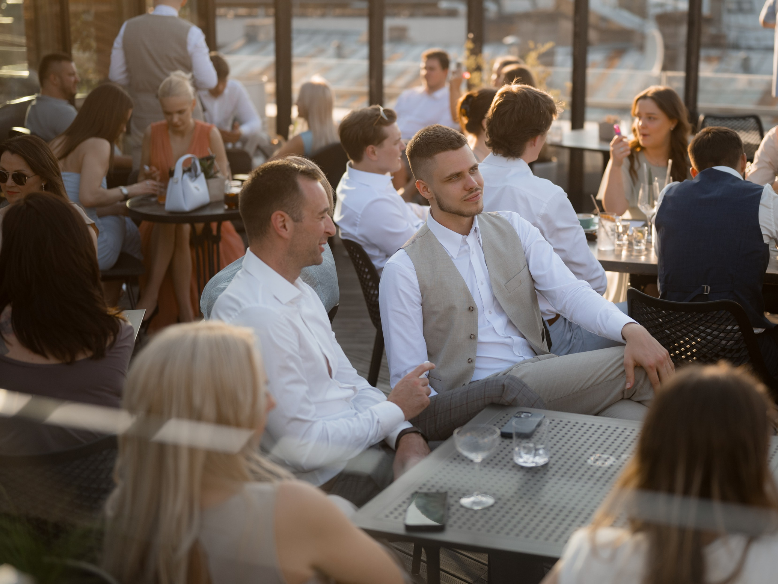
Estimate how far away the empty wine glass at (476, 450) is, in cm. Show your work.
Endpoints: (477, 423), (472, 509)
Real span ~ 16.2 cm
Span in pixels = sqrt((477 - 472)**2 + (509 - 423)**2) = 86 px
Focal length ~ 1330 px
Depth = focal length * real span / span in pixels = 1330 * 16.2 / 86 = 250.5 cm
